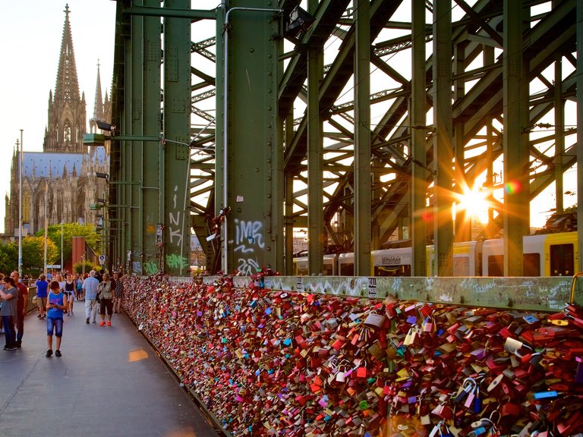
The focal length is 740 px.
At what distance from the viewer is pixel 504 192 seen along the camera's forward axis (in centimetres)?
1105

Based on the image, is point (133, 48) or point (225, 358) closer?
point (225, 358)

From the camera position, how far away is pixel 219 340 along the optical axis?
8.33 meters

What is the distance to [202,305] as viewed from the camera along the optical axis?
950 centimetres

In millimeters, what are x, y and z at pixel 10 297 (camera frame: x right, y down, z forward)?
(-6577, 1857, 17082)

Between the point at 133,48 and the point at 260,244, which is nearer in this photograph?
the point at 260,244

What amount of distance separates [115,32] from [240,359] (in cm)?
2895

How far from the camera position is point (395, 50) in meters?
22.1

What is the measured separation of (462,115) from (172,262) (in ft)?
34.3

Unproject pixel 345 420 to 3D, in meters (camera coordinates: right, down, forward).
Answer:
(0.30, 1.11, 4.10)

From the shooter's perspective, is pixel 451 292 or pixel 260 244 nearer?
pixel 451 292

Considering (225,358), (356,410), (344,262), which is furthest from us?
(344,262)

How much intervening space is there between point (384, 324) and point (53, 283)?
13.3 m

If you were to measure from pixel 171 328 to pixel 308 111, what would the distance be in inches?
212

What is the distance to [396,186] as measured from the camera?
30.9 metres

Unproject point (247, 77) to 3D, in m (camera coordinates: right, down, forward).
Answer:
(-0.76, -2.41, 12.70)

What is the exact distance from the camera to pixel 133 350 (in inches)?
639

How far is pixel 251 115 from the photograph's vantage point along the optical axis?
12.8m

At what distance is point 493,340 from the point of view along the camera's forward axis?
112 inches

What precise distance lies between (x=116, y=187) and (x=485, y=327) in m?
53.0

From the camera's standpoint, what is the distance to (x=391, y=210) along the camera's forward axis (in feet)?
112

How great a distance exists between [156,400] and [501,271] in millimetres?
12062

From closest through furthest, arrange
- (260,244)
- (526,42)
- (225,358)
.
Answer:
(225,358) → (260,244) → (526,42)
